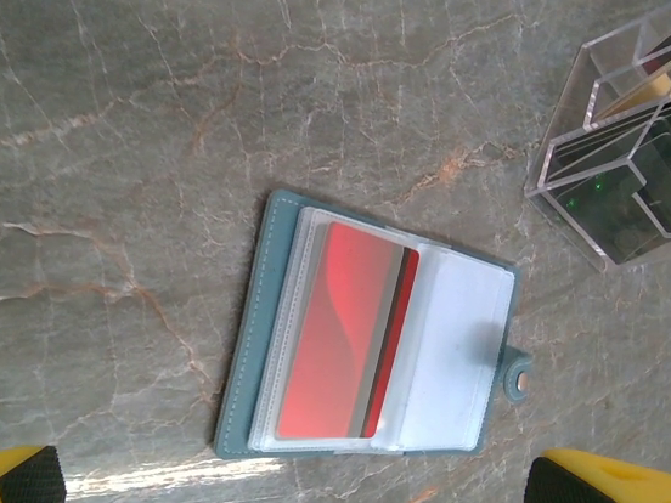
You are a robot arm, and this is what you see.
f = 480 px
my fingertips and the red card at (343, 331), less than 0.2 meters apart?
yes
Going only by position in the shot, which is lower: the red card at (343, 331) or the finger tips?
the finger tips
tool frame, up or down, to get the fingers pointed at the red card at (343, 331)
down
